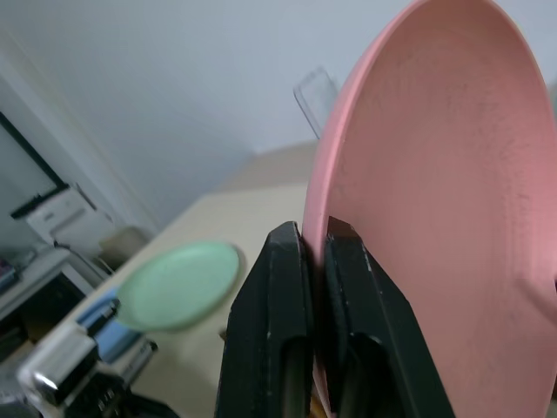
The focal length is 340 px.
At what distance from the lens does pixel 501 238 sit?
0.178m

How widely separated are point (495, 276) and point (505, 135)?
72 mm

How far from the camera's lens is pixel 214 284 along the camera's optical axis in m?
0.517

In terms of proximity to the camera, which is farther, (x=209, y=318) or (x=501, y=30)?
(x=209, y=318)

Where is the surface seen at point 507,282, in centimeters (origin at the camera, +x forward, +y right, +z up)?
(17.6, 12.1, -3.9)

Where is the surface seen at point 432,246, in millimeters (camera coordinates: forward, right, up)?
(145, 67, -16)

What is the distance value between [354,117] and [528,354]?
147 millimetres

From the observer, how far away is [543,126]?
0.174 metres

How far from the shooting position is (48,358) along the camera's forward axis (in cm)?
22.9

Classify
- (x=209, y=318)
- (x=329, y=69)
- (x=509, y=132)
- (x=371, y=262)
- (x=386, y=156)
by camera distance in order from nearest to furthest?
(x=371, y=262)
(x=386, y=156)
(x=509, y=132)
(x=209, y=318)
(x=329, y=69)

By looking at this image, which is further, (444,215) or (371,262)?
(444,215)

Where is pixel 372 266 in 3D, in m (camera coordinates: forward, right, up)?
(0.070, 0.020, -0.012)

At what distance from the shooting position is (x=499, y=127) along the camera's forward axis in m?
0.171

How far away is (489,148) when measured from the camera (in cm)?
17.1

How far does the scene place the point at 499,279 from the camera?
17.4 cm

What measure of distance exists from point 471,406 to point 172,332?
41.1cm

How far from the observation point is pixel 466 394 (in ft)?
0.456

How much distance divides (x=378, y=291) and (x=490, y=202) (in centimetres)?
14.3

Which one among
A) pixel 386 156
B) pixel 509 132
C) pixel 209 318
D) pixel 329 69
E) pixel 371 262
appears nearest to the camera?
pixel 371 262

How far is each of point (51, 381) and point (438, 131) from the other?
0.272 metres

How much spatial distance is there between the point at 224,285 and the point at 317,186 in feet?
1.410

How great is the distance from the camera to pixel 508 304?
17.2cm

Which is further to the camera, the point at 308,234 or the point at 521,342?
the point at 521,342
